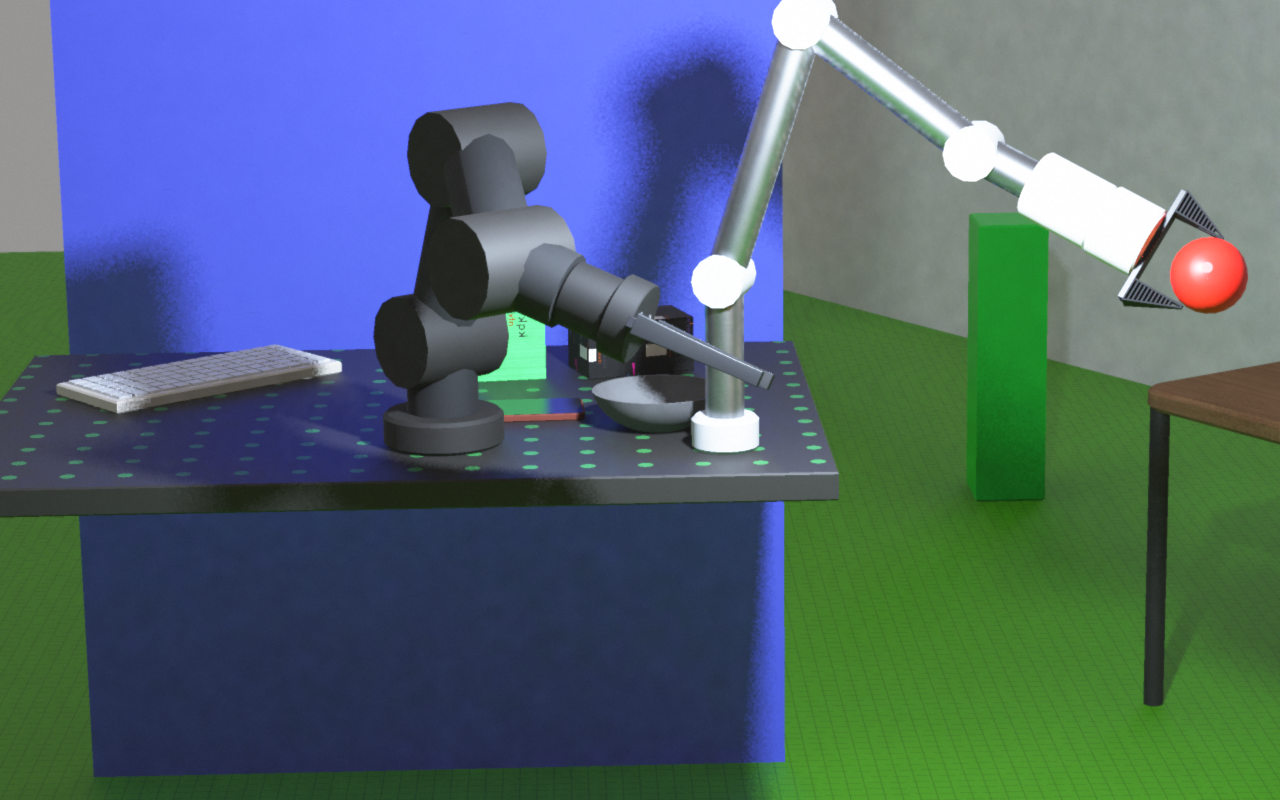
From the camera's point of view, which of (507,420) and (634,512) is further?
(634,512)

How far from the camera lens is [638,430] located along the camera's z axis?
3.357 metres

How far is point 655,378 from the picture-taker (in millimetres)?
3441

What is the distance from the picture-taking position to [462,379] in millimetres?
3278

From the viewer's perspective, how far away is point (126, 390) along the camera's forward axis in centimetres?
351.0

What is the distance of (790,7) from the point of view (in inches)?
123.32

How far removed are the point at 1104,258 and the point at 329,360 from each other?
38.79 inches

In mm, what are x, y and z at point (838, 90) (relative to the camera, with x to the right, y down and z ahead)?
(453, -706, 7191)

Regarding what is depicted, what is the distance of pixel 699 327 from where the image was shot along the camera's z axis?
4.125 metres

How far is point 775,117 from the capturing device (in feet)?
10.405

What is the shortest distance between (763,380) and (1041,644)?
75.90 inches

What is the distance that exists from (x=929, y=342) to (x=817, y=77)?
0.755 m

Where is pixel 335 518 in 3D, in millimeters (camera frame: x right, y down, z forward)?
(-403, 157, 4171)

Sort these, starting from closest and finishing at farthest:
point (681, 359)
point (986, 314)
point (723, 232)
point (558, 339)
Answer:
point (723, 232), point (681, 359), point (558, 339), point (986, 314)

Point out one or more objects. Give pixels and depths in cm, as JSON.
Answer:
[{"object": "keyboard", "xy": [197, 378], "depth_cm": 356.6}]

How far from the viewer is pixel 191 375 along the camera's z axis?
358.2cm

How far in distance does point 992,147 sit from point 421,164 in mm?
574

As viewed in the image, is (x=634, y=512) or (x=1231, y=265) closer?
(x=1231, y=265)
